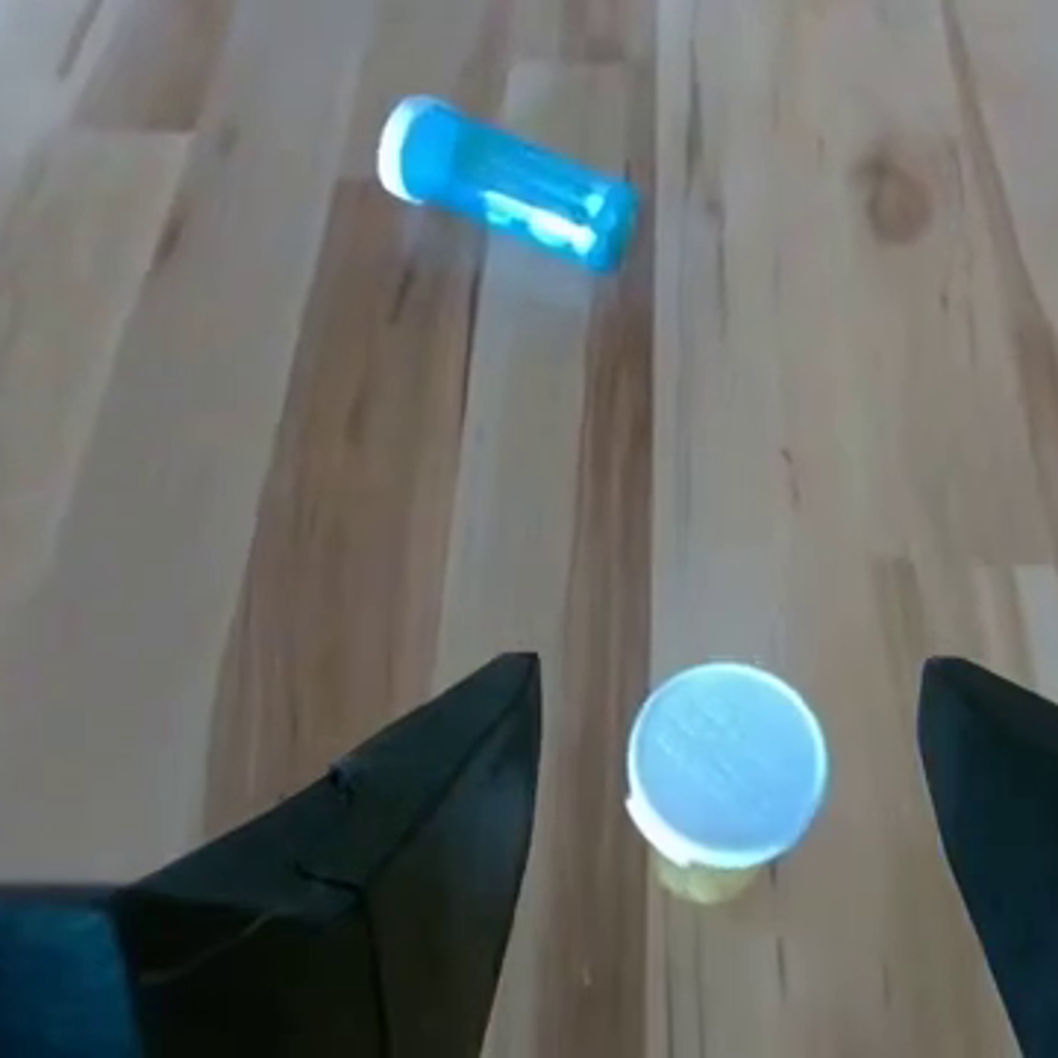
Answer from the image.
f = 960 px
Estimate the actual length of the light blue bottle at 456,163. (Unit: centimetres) 6.6 centimetres
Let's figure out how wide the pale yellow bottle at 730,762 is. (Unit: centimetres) 2.7 centimetres
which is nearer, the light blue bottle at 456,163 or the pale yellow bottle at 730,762 the pale yellow bottle
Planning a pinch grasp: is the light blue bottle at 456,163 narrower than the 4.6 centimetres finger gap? yes
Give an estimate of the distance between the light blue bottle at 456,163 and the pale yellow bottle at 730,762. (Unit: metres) 0.181 metres
